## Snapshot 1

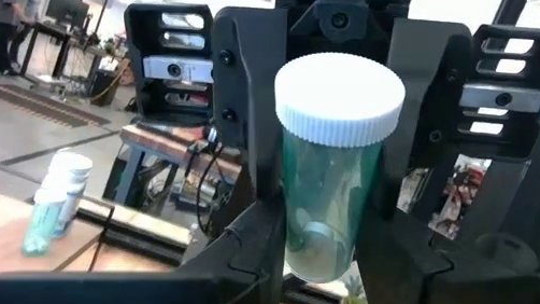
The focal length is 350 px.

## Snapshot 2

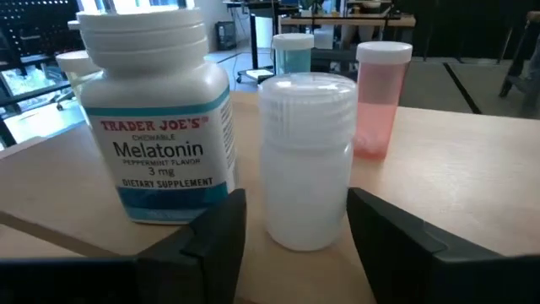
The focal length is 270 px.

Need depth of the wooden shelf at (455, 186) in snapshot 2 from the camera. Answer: 14 centimeters
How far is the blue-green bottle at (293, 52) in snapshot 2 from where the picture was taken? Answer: 17 centimeters
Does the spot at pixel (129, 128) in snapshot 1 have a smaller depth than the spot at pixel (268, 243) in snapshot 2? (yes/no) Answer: no
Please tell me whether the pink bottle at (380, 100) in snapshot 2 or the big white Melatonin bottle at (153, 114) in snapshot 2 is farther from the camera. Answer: the pink bottle
